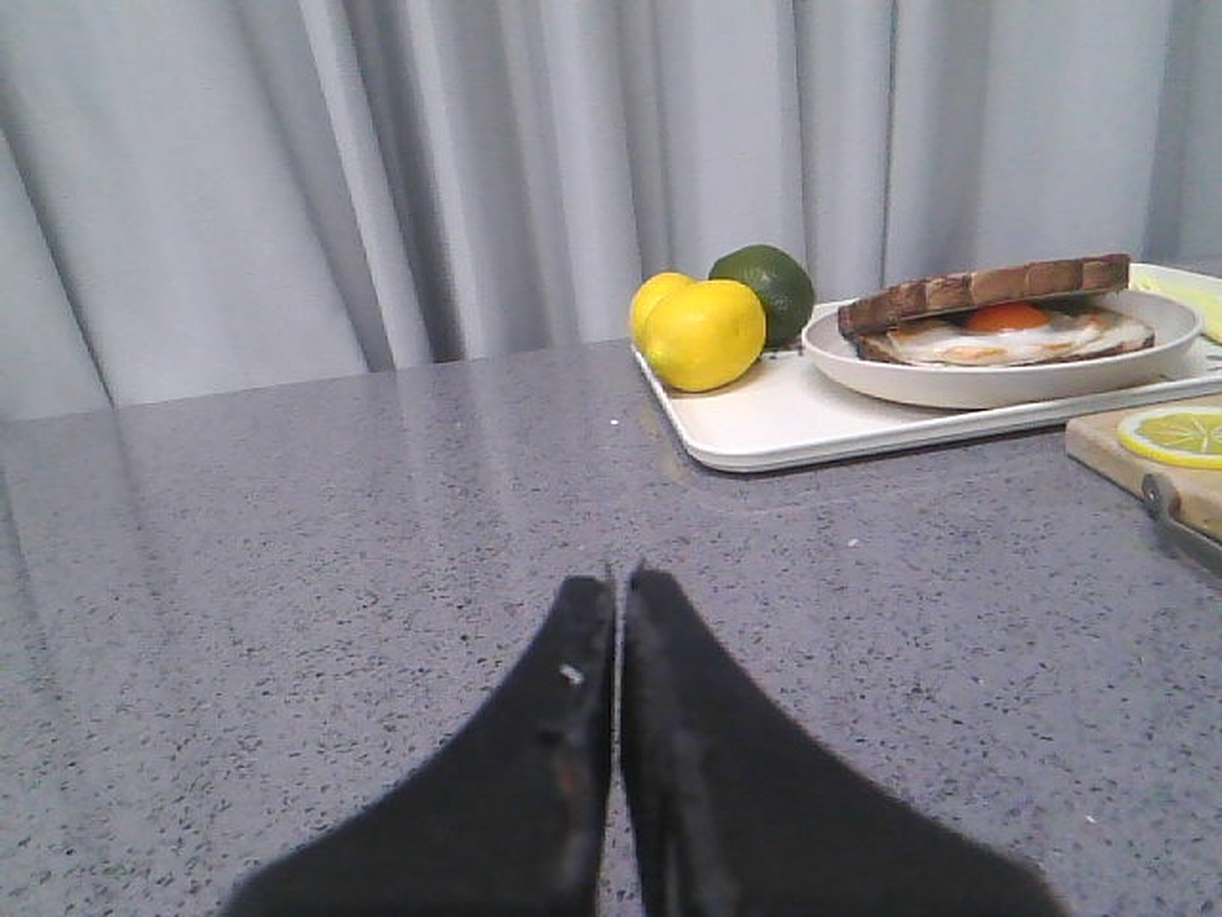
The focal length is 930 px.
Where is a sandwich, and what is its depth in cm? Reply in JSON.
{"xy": [1037, 314], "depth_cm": 50.1}
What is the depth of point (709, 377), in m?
0.535
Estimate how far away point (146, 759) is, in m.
0.285
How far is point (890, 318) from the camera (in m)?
0.493
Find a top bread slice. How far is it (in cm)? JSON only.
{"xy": [944, 295], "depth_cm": 47.9}
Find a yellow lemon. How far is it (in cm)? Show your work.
Pixel: (707, 333)
Edge pixels: (642, 335), (764, 335)
Size in pixels = 764 - 642 = 122 px
Actual size ≈ 7.2 cm
Distance from the camera = focal length · actual size / size in pixels = 930 · 7.2 / 122 = 54.9 cm
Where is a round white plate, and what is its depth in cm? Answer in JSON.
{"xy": [936, 386], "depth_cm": 44.8}
